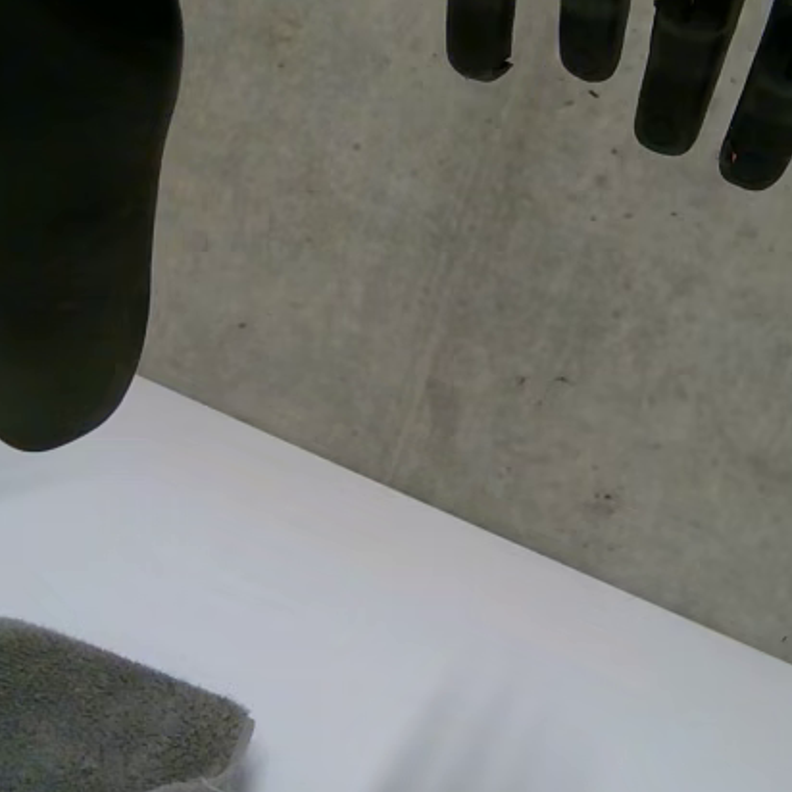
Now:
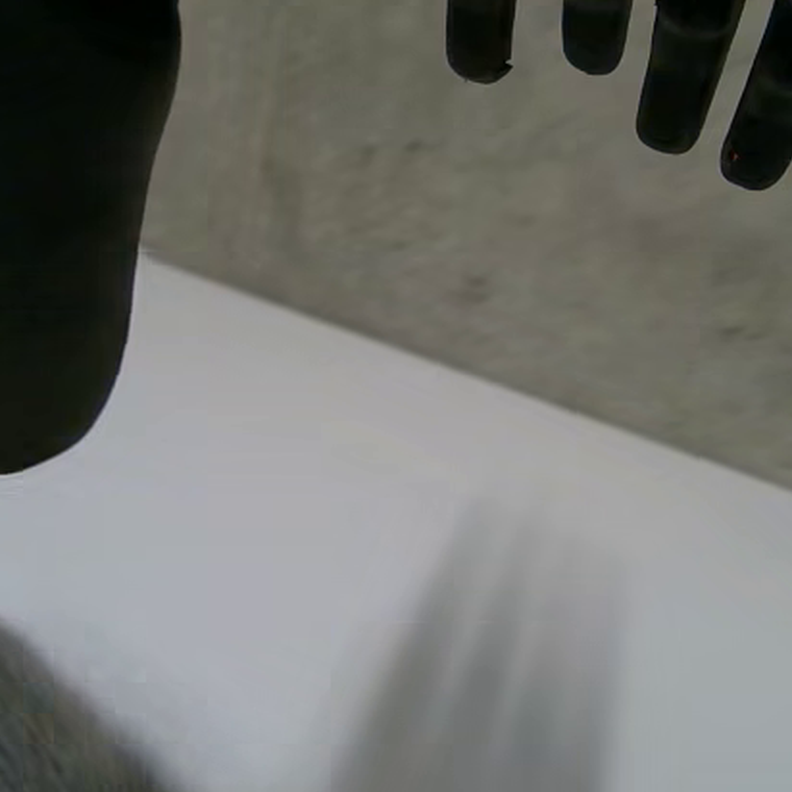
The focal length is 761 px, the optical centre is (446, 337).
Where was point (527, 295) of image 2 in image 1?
[653, 511]
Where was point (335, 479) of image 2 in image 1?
[510, 669]
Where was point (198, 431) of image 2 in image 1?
[393, 616]
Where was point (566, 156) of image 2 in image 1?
[692, 397]
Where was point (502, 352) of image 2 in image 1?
[627, 561]
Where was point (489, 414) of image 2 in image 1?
[620, 617]
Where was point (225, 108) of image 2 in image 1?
[401, 336]
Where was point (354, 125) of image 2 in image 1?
[511, 358]
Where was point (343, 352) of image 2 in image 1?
[489, 552]
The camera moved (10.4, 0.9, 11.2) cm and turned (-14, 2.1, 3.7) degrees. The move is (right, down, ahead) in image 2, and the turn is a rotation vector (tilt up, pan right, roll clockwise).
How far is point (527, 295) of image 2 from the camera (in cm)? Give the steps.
Match in image 1: (653, 511)
Lens distortion: small
With the camera's turn undone = (653, 511) rotated by (14, -2.1, -3.7) degrees = (623, 309)
Parallax in x = 623 - 527 = 96 px
Pixels from centre = 623 - 446 = 177 px
Depth = (focal length · move right - pixels from centre · move ahead) / parallax = (761 · 10.4 - 177 · 11.2) / 96 = (7914.4 - 1982.4) / 96 = 5932 / 96 = 61.8 cm
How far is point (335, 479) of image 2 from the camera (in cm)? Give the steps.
Match in image 1: (510, 669)
Lens distortion: small
With the camera's turn undone = (510, 669) rotated by (14, -2.1, -3.7) degrees = (492, 461)
Parallax in x = 492 - 335 = 157 px
Pixels from centre = 492 - 446 = 46 px
Depth = (focal length · move right - pixels from centre · move ahead) / parallax = (761 · 10.4 - 46 · 11.2) / 157 = (7914.4 - 515.2) / 157 = 7399.2 / 157 = 47.1 cm
